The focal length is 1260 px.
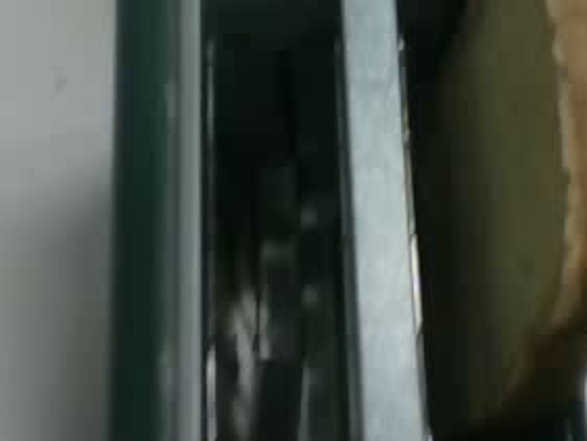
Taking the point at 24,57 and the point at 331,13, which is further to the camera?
the point at 24,57

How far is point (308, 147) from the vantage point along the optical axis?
1.247 ft

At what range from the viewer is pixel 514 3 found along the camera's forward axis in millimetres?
276

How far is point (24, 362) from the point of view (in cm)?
45.5

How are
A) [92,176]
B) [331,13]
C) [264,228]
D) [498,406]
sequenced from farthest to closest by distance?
1. [92,176]
2. [264,228]
3. [331,13]
4. [498,406]

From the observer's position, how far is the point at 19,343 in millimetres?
457

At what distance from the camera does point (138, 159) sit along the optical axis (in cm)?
29.9

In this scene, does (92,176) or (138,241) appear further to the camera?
(92,176)

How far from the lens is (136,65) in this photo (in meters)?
0.309

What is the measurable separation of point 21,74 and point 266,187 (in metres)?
0.156

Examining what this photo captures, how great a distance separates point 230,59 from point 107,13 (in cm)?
17.0

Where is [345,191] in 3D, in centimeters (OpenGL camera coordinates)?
(1.2, 0.7, -29.4)

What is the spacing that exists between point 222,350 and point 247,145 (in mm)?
92

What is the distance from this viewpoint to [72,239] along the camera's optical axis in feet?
1.538

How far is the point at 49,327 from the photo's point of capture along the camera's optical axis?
459 millimetres

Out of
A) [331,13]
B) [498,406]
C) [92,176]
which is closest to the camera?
[498,406]

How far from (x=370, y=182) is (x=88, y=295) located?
0.194 metres

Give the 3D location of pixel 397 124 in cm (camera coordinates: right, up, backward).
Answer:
(2.5, 2.3, -29.9)

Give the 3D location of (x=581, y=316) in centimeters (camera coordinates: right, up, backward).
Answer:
(5.6, -1.9, -24.4)

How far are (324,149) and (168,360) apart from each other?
0.377ft

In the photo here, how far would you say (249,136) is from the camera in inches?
14.66

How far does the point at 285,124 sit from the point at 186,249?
0.100m
